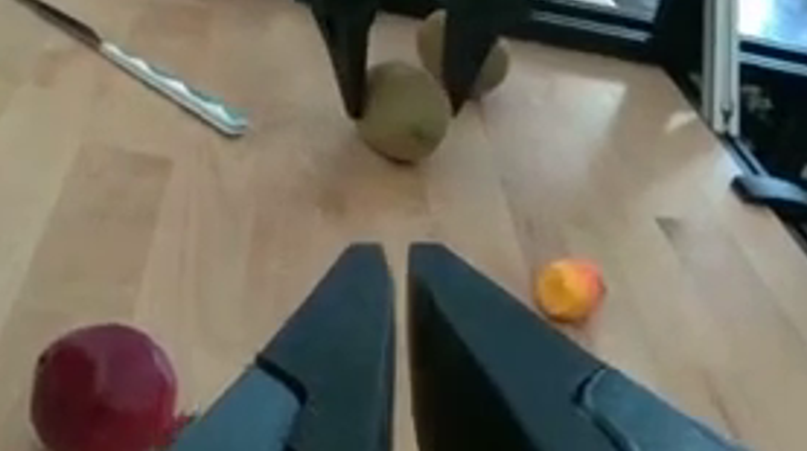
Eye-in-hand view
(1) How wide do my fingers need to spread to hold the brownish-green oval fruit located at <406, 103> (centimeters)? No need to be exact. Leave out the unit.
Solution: 5
